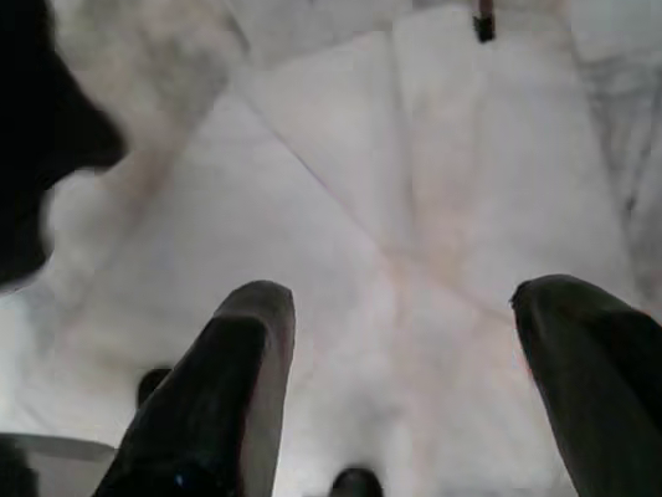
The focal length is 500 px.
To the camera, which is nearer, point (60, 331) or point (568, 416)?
point (568, 416)

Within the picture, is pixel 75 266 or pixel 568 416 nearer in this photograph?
pixel 568 416

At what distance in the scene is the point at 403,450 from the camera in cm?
63.6

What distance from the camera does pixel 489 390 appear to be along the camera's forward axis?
0.633 meters

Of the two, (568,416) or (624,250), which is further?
(624,250)

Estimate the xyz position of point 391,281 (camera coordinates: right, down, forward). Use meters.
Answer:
(0.081, 0.044, 0.669)

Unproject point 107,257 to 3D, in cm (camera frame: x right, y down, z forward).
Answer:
(-32.0, 1.3, 71.8)

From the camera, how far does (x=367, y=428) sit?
645 millimetres

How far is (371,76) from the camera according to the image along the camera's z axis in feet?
2.333

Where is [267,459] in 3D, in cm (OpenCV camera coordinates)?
(-0.9, 3.0, 7.2)

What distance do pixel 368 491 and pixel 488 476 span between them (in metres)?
0.151

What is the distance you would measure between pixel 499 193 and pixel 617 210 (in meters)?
0.153

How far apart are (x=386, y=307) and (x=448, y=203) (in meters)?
0.163

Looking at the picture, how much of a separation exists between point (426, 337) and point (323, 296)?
0.477 ft

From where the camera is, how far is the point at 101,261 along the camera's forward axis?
2.357 feet

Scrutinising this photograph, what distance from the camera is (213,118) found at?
73.1 cm

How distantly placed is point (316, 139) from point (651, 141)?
0.450 meters

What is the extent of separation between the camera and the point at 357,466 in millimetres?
638

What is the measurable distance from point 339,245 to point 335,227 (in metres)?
0.025

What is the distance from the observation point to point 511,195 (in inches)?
26.33

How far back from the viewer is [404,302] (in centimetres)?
66.4
